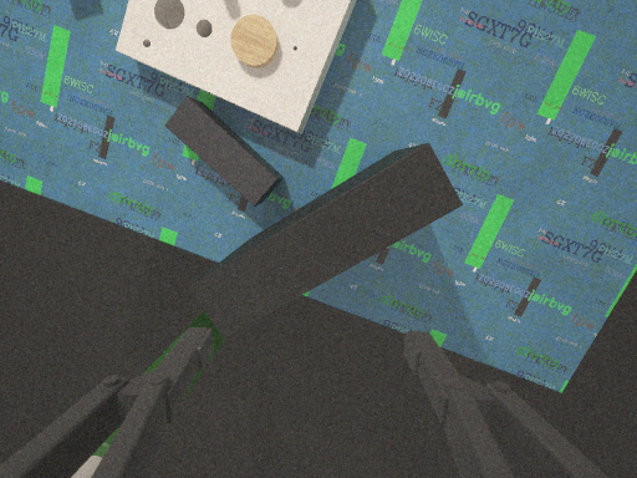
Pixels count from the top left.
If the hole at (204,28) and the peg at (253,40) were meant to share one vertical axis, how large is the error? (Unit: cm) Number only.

5

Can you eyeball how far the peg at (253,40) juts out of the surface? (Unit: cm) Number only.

1

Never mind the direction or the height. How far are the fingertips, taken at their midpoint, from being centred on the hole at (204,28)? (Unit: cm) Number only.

24

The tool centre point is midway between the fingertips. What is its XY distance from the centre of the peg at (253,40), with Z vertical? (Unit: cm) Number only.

21

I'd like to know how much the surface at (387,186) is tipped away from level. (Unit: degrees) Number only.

0

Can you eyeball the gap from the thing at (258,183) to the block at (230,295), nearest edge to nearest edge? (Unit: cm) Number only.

3

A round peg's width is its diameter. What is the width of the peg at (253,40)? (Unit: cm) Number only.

4

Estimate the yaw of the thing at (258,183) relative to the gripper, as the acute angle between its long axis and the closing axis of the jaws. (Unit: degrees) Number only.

41

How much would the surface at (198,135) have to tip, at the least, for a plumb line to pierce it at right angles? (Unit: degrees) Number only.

0

